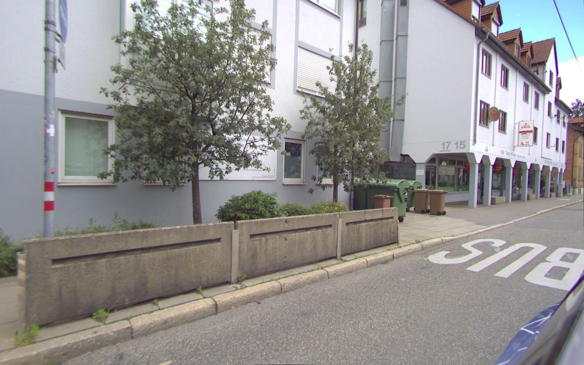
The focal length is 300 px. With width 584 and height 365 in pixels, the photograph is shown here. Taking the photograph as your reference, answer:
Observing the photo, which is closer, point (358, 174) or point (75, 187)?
point (75, 187)

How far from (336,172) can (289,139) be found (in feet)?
5.91

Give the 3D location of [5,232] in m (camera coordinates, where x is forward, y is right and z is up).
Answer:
(5.23, -4.90, -0.89)

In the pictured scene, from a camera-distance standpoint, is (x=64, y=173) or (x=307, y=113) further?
(x=307, y=113)

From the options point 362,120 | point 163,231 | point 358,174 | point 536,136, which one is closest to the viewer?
point 163,231

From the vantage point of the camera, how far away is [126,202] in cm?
646

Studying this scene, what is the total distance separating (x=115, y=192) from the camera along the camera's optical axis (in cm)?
631

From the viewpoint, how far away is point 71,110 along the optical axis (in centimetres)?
580

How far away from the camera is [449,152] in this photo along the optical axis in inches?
799

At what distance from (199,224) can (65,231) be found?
3.08 meters

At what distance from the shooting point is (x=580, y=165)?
40.8 meters

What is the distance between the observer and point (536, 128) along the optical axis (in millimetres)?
24226

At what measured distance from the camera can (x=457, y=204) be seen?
18.2m

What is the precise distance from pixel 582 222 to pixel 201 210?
14348 millimetres

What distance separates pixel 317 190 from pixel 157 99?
583 cm

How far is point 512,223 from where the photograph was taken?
1130cm

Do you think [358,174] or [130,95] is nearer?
[130,95]

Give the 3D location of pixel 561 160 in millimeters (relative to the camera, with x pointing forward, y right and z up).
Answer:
(30773, 27814, 1825)

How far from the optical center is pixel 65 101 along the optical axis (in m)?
5.72

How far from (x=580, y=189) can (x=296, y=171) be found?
164 ft

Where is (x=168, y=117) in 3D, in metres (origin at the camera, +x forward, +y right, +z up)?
(5.75, -2.29, 1.13)

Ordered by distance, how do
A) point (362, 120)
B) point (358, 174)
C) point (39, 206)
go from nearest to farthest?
point (39, 206)
point (358, 174)
point (362, 120)

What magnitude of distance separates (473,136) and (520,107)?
8.90 m
